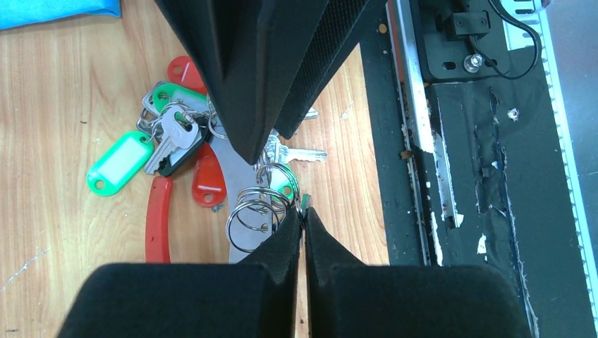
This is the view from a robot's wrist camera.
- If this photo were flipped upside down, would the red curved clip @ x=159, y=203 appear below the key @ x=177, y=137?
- no
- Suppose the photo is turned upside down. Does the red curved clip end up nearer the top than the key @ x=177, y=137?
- yes
